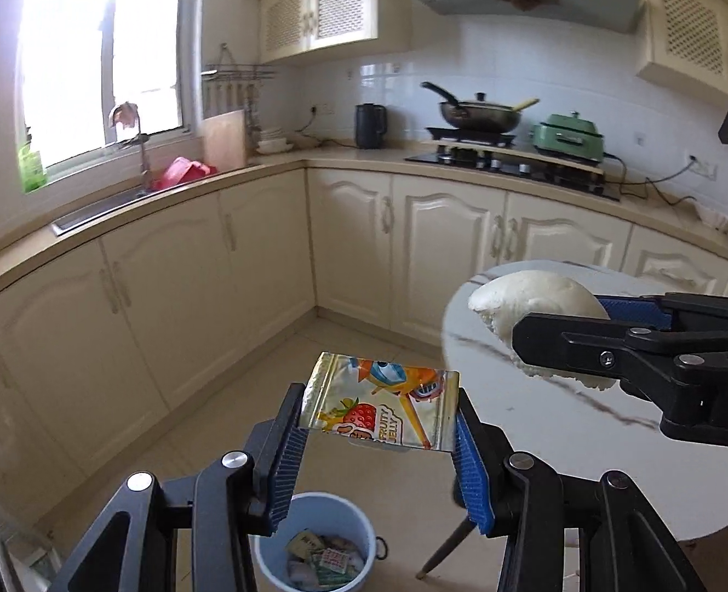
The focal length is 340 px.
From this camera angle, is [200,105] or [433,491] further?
[200,105]

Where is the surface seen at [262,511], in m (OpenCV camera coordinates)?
(-0.023, 0.048, 0.064)

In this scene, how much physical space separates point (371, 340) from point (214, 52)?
1626 millimetres

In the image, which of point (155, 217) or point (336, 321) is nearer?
point (155, 217)

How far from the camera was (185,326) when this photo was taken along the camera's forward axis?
1033 mm

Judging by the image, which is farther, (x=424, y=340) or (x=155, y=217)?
(x=424, y=340)

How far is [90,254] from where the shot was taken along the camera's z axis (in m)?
0.719

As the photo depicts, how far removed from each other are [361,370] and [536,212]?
37.66 inches

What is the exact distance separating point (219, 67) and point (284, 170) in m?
0.795

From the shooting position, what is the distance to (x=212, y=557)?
4.4 centimetres

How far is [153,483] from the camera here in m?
0.064

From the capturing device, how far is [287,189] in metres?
1.282

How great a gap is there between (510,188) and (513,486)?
98.3 cm

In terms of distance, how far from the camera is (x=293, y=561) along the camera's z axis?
0.687 meters

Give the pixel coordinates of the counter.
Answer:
(276, 166)

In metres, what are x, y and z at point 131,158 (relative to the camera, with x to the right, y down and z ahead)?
(-0.961, -0.574, 1.104)

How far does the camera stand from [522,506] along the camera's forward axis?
0.058 m

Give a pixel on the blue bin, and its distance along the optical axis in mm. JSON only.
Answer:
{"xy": [320, 547], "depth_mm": 713}

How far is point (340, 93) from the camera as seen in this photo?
1.578m
